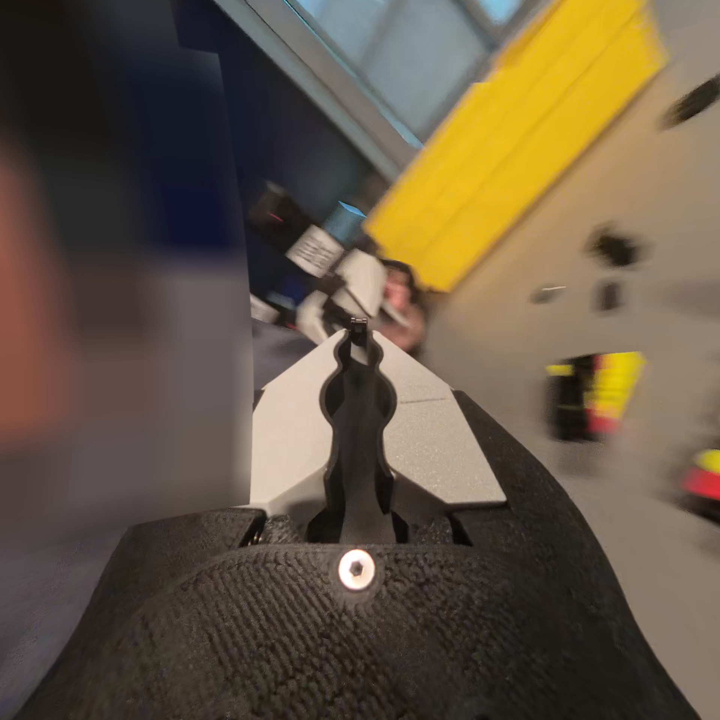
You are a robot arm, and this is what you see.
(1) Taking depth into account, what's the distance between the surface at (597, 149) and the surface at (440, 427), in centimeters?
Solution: 34.4 centimeters
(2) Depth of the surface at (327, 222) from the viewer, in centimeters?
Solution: 152.3 centimeters
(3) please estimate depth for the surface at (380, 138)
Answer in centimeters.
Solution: 252.1 centimeters
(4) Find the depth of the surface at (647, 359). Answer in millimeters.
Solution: 136 millimeters
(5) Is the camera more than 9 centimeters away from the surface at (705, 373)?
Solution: yes
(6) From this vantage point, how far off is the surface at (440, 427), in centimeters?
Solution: 8.2 centimeters
